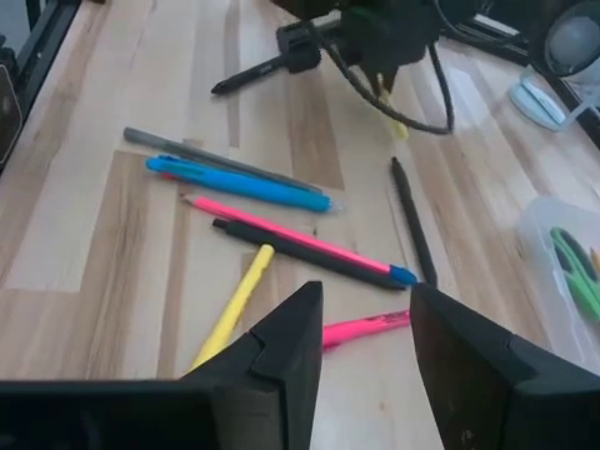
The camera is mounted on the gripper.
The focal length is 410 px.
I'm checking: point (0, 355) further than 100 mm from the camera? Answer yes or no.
Yes.
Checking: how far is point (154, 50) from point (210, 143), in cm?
11.9 cm or so.
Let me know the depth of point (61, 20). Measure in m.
I'd say 0.355 m.
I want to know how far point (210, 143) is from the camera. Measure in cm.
It's about 32.6 cm away.
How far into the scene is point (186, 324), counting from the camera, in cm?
Maybe 23.3 cm.
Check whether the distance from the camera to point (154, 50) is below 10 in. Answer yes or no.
No.
